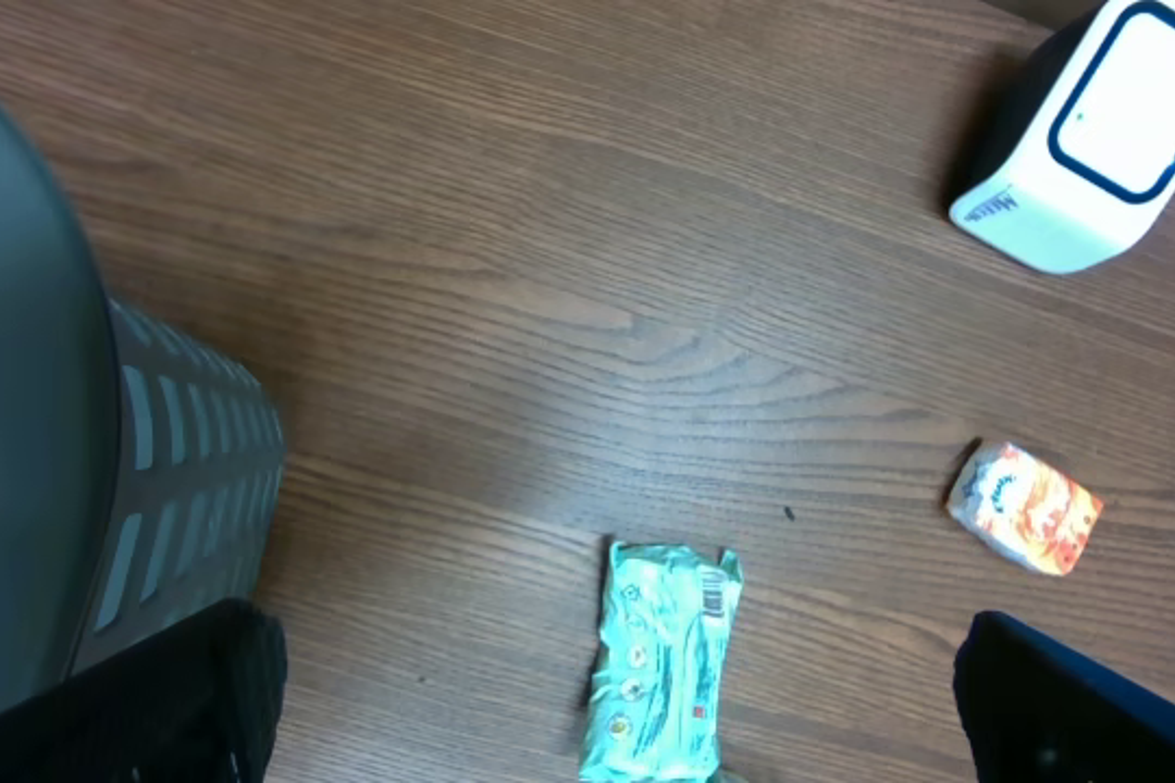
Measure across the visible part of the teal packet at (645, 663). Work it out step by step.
Real size ≈ 6.4 cm
Edge pixels: (600, 658), (721, 673)
Apparent size = √((721 − 600)² + (673 − 658)²) = 122 px
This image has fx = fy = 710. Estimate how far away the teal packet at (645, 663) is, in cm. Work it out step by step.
Depth = focal length × real size / apparent size = 710 × 6.4 / 122 = 37.2 cm
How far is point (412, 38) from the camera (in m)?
0.383
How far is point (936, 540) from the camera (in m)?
0.421
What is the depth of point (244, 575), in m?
0.321
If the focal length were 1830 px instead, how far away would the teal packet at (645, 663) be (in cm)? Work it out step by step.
Depth = focal length × real size / apparent size = 1830 × 6.4 / 122 = 96.0 cm
